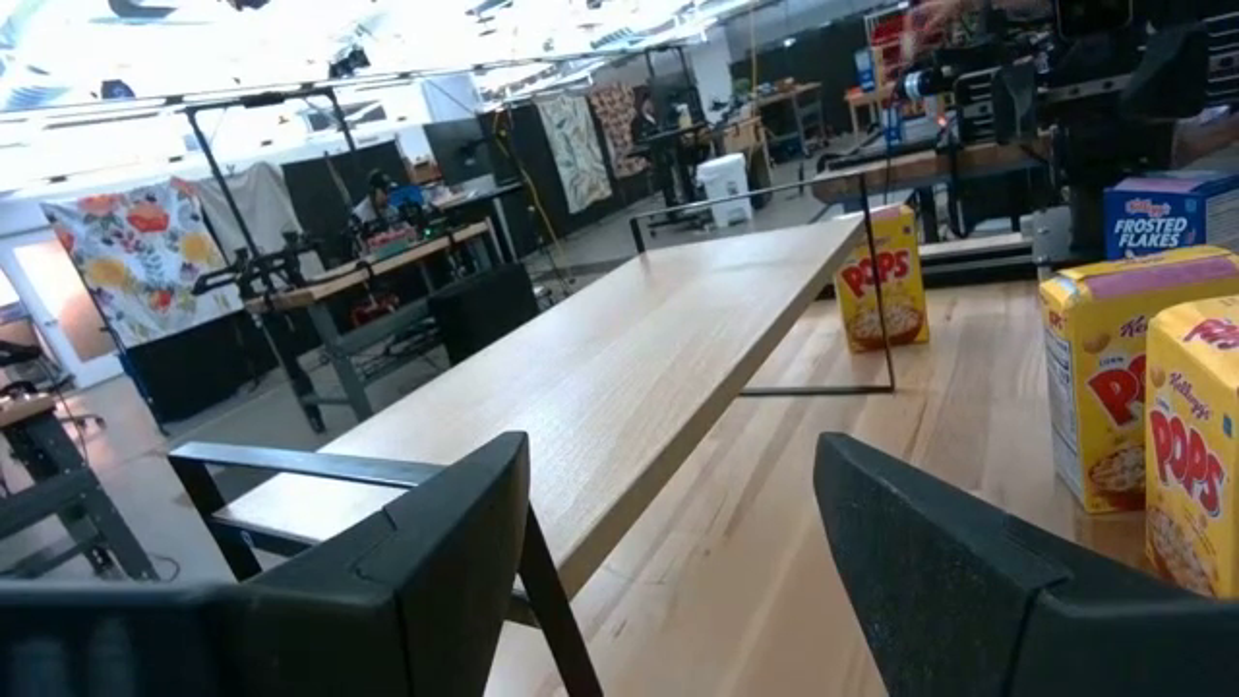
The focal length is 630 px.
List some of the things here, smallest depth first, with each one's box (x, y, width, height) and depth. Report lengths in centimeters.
- yellow cereal box: [1146, 296, 93, 302]; 22.3 cm
- wooden workbench: [219, 215, 644, 381]; 28.5 cm
- yellow cereal box: [1040, 246, 199, 267]; 29.2 cm
- yellow cereal box: [834, 205, 95, 147]; 55.7 cm
- wooden workbench: [246, 223, 244, 91]; 309.4 cm
- floral fabric: [41, 178, 199, 170]; 411.4 cm
- floral fabric: [538, 95, 74, 118]; 413.7 cm
- floral fabric: [589, 83, 58, 95]; 430.7 cm

